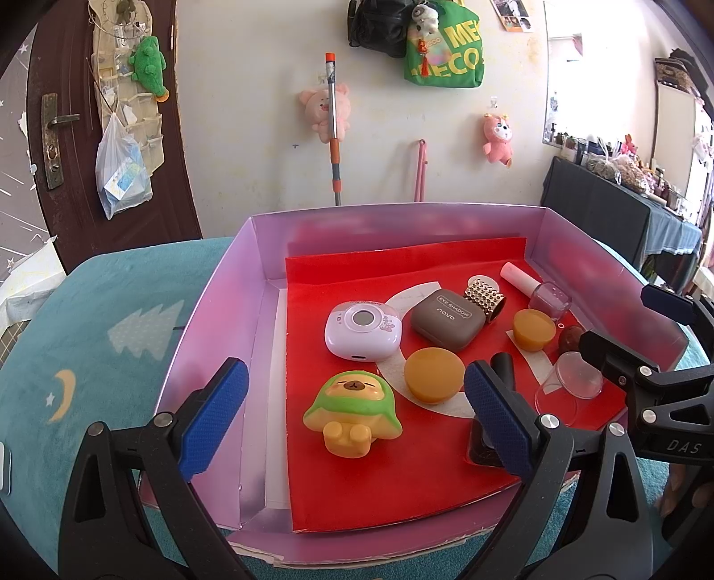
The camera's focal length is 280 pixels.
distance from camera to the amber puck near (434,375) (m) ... 0.149
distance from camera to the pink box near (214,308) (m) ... 0.141
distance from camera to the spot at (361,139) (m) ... 1.033
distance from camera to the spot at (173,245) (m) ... 0.333
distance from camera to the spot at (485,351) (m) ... 0.181
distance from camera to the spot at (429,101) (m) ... 0.937
